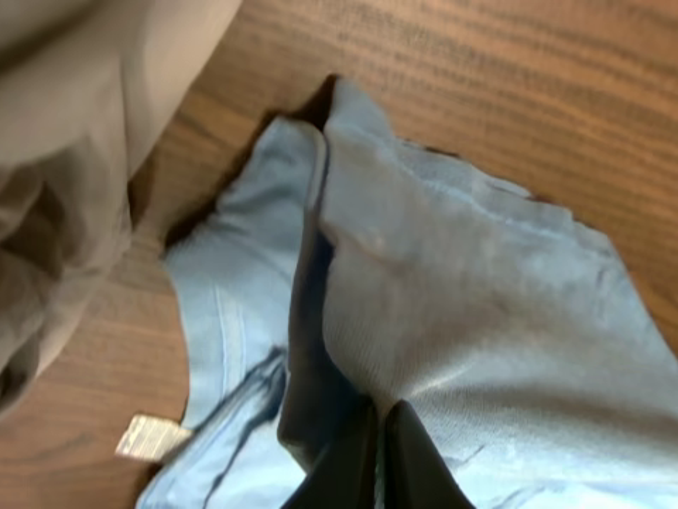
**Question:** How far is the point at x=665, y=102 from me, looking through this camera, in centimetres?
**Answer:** Close to 18 cm.

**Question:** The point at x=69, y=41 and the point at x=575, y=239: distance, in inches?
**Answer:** They're about 8 in apart.

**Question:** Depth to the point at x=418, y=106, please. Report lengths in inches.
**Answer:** It's about 7 in away.

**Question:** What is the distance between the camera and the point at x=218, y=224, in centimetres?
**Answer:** Maybe 17 cm.

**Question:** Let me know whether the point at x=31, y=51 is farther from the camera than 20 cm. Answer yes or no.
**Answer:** no

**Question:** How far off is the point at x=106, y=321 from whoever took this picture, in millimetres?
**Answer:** That's 189 mm.

